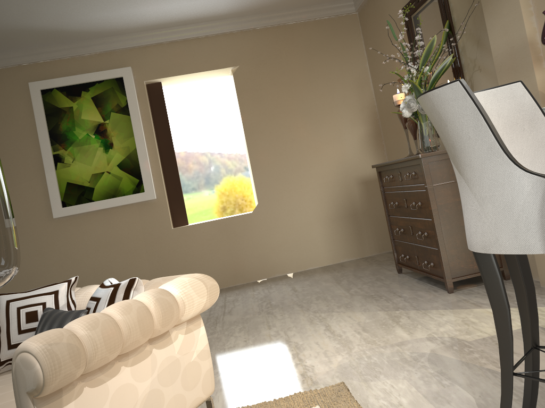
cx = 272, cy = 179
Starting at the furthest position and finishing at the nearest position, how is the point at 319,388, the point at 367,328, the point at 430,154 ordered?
the point at 430,154
the point at 367,328
the point at 319,388

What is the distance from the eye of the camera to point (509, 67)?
7.84ft

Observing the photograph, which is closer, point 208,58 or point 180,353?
point 180,353

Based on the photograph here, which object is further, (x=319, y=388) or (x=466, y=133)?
(x=319, y=388)

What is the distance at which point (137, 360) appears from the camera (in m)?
1.27

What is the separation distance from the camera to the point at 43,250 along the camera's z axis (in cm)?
402

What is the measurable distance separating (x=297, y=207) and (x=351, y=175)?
1.93ft

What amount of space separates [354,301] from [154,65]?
2.69m

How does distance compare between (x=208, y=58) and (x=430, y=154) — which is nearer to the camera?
(x=430, y=154)

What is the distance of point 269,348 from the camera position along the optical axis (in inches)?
92.5

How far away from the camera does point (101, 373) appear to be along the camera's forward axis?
1170 millimetres

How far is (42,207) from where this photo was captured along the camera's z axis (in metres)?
4.03

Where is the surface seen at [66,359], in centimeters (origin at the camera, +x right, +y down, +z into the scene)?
(-45, 40, 103)

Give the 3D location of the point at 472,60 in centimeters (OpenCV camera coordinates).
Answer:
(119, -70, 279)

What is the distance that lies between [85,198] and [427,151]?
111 inches

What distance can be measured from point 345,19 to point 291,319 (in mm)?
2915

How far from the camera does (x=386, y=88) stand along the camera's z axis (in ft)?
13.6

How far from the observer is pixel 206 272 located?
4.17 meters

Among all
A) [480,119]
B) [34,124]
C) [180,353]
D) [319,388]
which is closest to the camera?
[480,119]

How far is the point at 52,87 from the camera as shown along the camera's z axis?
4033 mm

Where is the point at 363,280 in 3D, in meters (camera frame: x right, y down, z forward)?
(0.66, 0.74, 3.43)

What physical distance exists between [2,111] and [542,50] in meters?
4.01

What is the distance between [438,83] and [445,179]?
0.86 metres
